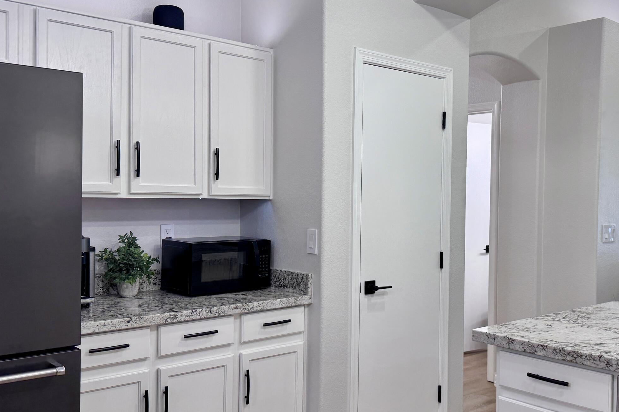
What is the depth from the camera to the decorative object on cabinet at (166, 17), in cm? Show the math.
Edges: (152, 17), (184, 17)
Physical span across the line of sight ≈ 15.0 cm
Span in the image = 184 − 152 = 32 px
Focal length ≈ 660 px
Depth = focal length × physical span / span in the image = 660 × 15.0 / 32 = 309.4 cm
